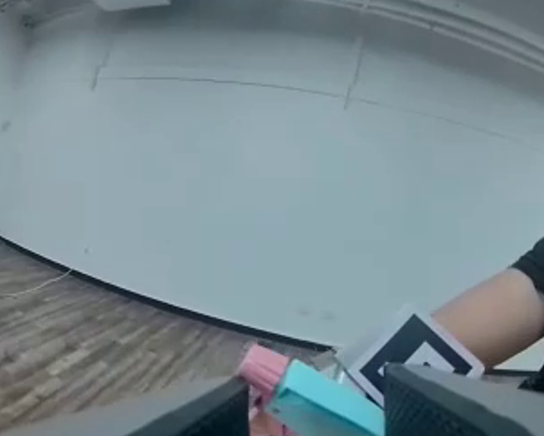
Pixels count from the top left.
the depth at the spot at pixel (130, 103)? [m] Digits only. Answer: 2.76
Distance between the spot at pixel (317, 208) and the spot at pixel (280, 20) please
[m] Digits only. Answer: 1.93
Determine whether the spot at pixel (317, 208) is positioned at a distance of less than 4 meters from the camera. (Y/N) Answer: Y
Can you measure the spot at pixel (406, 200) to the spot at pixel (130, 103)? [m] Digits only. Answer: 2.99
